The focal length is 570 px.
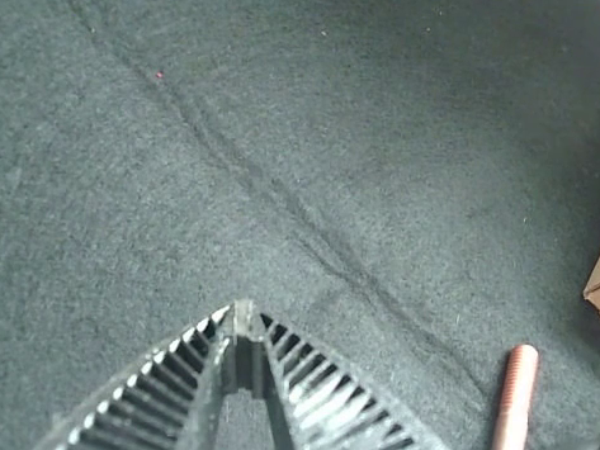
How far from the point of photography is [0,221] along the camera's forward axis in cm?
15.5

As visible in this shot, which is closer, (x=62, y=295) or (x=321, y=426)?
(x=321, y=426)

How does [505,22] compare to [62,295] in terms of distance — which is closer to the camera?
[62,295]

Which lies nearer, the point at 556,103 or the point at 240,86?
the point at 240,86

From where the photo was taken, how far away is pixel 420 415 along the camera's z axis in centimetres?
16.8

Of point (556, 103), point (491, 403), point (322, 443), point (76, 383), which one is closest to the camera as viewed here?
point (322, 443)

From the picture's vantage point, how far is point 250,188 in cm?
18.7

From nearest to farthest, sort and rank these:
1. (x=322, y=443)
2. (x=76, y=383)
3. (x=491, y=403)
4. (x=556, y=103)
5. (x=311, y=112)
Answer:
(x=322, y=443) < (x=76, y=383) < (x=491, y=403) < (x=311, y=112) < (x=556, y=103)

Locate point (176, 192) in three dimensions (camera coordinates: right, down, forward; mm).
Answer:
(-38, -10, 177)

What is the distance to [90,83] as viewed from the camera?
0.611 ft

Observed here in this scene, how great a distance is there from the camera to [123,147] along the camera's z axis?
17.9 centimetres

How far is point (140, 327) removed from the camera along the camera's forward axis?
153 millimetres

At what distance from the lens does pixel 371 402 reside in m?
0.093

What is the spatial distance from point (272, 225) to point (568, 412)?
115mm

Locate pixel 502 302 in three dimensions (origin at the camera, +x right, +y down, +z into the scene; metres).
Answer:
(0.071, 0.027, 0.200)

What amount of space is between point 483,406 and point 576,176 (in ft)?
0.404

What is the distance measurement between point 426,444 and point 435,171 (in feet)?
0.490

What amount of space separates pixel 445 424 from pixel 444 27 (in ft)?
0.606

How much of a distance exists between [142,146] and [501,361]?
0.135 metres

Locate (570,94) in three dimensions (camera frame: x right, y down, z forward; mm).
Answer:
(132, -64, 280)

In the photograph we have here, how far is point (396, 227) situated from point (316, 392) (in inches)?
4.37

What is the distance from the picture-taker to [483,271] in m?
0.204

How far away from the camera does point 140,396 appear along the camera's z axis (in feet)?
0.308
